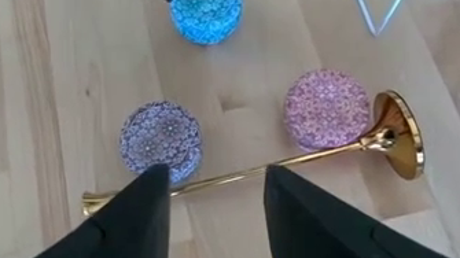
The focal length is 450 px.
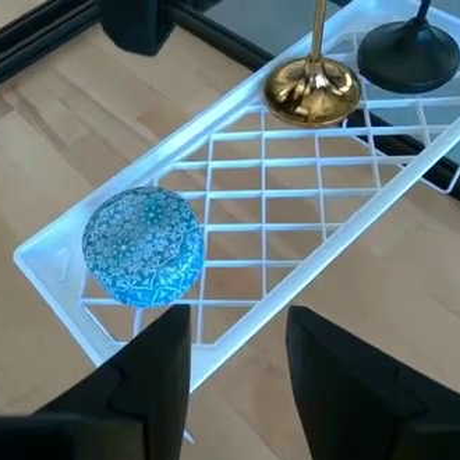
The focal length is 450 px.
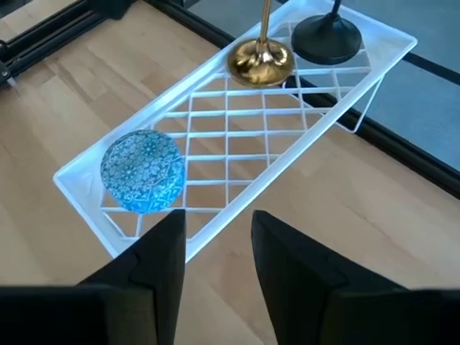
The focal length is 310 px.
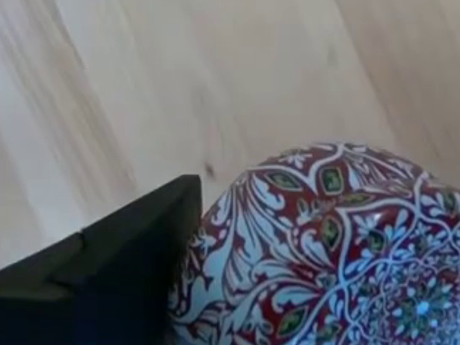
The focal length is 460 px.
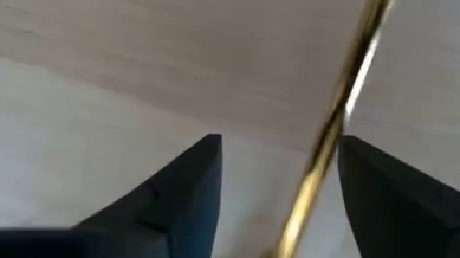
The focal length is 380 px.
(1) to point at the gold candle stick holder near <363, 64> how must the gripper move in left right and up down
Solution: 23 mm to the right, 23 mm up
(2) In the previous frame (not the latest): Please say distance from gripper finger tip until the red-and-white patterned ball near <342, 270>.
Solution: 40 mm
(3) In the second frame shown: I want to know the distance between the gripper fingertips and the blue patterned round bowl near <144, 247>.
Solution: 127 mm
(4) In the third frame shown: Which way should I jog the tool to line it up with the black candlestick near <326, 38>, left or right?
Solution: Right
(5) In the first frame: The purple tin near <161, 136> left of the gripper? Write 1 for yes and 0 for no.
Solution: 1
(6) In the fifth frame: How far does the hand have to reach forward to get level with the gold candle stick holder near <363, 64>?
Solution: 12 mm
